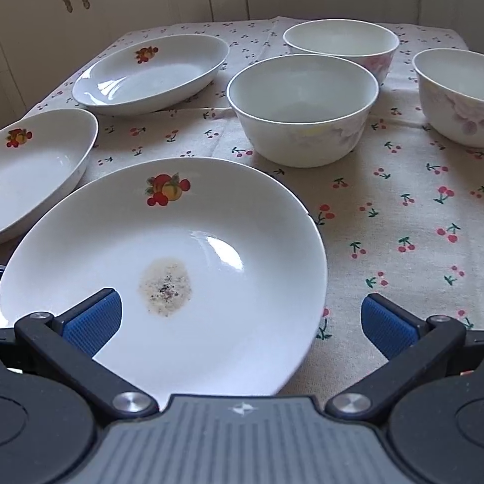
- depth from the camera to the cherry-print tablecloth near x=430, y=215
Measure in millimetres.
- 217mm.
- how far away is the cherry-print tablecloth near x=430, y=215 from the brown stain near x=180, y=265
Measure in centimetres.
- 16cm.
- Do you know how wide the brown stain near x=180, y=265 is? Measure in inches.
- 1in.
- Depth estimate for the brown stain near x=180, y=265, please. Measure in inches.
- 8in.
